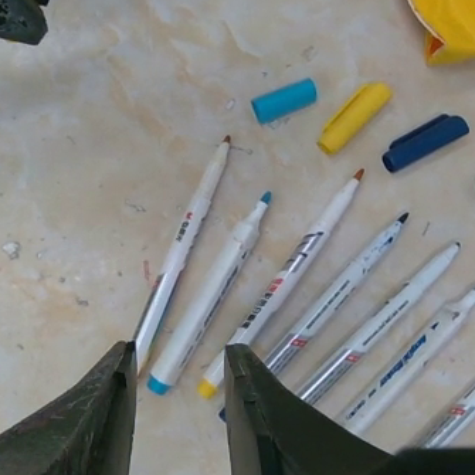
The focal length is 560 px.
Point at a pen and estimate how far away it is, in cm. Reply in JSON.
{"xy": [176, 355], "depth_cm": 26.5}
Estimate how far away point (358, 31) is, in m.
0.277
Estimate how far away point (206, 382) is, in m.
0.267
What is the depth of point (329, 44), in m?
0.277
